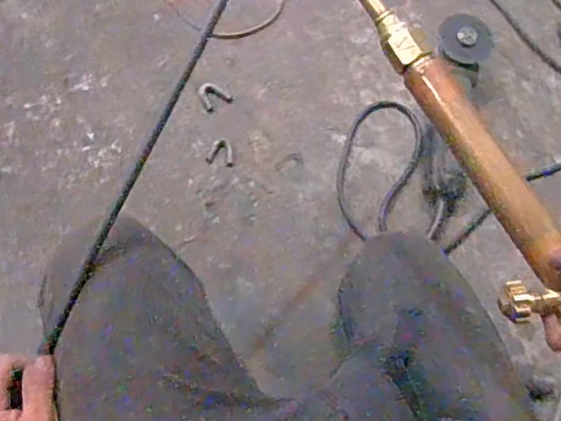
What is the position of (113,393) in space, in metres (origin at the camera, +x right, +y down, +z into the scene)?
(-0.145, 0.157, 0.482)

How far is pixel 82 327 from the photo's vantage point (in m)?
0.493

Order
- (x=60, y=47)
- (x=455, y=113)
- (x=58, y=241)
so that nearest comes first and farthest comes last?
(x=455, y=113), (x=58, y=241), (x=60, y=47)

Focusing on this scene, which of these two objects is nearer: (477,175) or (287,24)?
(477,175)

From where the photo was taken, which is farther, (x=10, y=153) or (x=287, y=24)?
(x=287, y=24)

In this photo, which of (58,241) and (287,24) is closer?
(58,241)

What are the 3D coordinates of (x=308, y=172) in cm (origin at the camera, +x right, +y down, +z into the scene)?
(4.2, -6.1, 88.6)

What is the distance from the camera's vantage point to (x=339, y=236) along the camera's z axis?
33.31 inches

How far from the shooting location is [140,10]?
0.933 meters

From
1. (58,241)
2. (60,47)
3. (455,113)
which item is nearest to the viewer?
(455,113)

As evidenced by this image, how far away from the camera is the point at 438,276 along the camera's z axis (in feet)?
2.269

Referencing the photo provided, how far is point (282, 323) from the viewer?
0.793 m

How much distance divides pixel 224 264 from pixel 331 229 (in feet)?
0.548

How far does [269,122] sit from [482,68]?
1.155 ft

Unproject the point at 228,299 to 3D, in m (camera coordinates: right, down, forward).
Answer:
(-0.076, 0.125, 0.802)

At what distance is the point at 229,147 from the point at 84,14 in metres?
0.350

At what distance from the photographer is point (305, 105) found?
91.5cm

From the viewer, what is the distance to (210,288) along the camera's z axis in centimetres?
80.5

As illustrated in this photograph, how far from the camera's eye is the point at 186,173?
2.828ft

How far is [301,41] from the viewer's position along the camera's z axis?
0.955 metres

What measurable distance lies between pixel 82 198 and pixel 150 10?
35.7 cm

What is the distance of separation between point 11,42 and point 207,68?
32.8 centimetres

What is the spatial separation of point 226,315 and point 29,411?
0.351 m
